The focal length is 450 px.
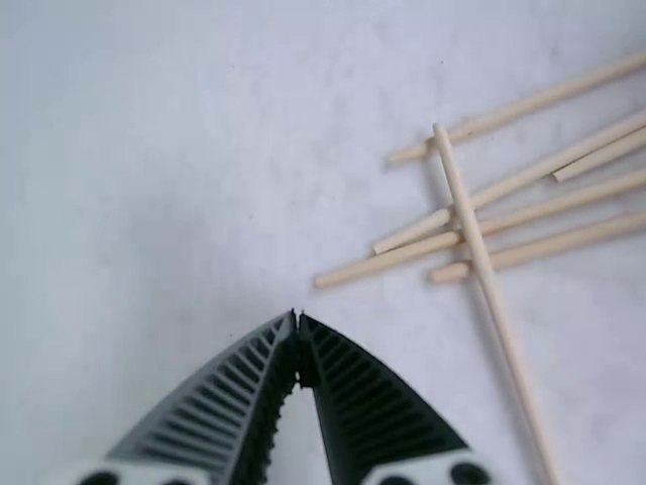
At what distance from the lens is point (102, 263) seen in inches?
8.21

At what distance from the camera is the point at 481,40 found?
17.6 centimetres

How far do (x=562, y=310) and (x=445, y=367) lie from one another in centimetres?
4.2

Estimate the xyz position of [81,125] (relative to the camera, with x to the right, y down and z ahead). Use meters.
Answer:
(-0.122, -0.059, 0.231)

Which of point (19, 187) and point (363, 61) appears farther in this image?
point (19, 187)

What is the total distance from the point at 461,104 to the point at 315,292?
3.55 inches

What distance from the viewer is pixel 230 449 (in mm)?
82

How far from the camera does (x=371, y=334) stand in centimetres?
16.6

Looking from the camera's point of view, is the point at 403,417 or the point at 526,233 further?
the point at 526,233

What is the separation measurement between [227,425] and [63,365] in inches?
5.98

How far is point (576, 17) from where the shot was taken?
0.546 ft

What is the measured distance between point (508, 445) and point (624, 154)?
0.101m

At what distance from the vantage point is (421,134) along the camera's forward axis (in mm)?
175

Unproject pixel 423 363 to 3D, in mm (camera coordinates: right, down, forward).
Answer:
(34, 41, 158)

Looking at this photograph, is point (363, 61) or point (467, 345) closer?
point (467, 345)

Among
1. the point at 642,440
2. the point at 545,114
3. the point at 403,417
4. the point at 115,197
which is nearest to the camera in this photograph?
the point at 403,417

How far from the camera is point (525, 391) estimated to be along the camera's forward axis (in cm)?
14.5

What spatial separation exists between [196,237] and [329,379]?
11.3 cm

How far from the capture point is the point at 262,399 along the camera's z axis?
0.317 feet

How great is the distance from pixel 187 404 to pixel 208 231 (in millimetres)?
112

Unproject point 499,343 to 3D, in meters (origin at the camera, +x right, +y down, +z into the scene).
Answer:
(0.058, 0.033, 0.152)

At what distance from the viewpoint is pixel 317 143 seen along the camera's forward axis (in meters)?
0.188

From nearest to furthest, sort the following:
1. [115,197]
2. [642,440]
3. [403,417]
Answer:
[403,417]
[642,440]
[115,197]
